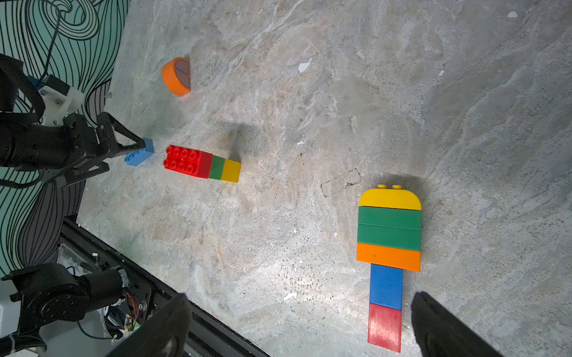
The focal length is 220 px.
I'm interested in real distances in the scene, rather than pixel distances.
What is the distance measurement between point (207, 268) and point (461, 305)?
13.93 inches

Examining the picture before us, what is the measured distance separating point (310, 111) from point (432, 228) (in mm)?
214

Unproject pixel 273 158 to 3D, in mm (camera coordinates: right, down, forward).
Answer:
(-18, -29, 350)

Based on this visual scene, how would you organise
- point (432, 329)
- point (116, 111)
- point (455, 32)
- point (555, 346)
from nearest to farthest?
1. point (432, 329)
2. point (555, 346)
3. point (455, 32)
4. point (116, 111)

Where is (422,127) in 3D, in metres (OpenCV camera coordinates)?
(0.165, -0.057, 0.261)

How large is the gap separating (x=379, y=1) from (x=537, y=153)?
257 mm

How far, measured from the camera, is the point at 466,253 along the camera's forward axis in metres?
0.228

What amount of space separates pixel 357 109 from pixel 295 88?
104 millimetres

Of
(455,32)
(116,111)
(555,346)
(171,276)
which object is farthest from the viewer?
(116,111)

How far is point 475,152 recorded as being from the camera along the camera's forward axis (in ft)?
0.770

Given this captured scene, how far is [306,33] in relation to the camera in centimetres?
35.0

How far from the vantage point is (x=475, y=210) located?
0.229 meters

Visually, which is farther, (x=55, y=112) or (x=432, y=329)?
(x=55, y=112)

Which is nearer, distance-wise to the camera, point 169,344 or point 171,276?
point 169,344

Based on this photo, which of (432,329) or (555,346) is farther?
(555,346)

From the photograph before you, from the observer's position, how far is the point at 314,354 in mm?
288

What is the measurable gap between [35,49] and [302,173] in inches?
27.01

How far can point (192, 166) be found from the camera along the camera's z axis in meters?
0.292

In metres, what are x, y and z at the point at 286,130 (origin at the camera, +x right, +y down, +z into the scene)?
(0.002, -0.069, 0.346)

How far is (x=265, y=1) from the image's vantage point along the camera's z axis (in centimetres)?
39.7

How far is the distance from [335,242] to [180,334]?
0.228 meters

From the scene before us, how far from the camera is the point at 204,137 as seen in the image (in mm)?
424

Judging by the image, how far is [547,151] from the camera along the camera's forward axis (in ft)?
0.684
